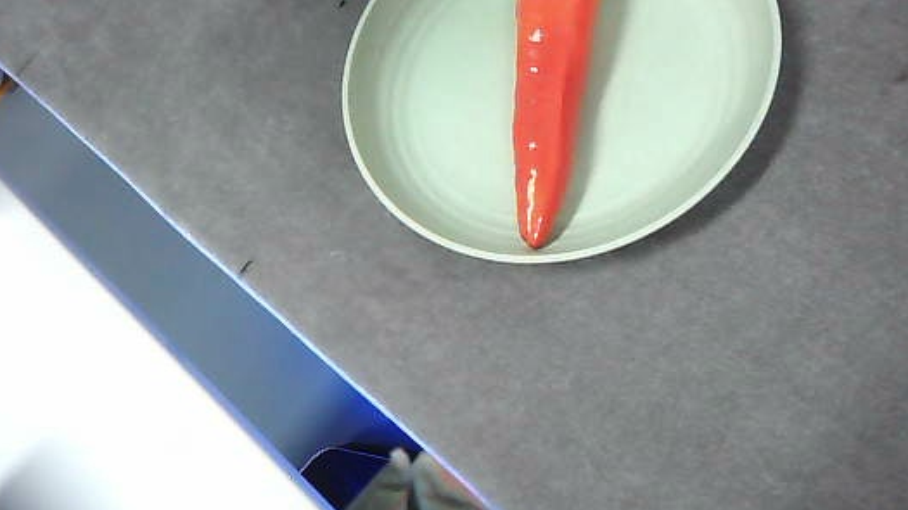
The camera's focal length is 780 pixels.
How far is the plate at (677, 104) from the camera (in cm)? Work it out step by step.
Physical size ≈ 19.5 cm
Edges: (341, 94), (775, 86)
Size in pixels = sqrt((775 - 341)^2 + (94 - 86)^2) = 434 px
Distance = focal length * physical size / size in pixels = 780 * 19.5 / 434 = 35.0 cm
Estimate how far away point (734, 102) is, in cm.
33.9
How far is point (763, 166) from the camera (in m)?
0.341
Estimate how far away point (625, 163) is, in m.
0.356
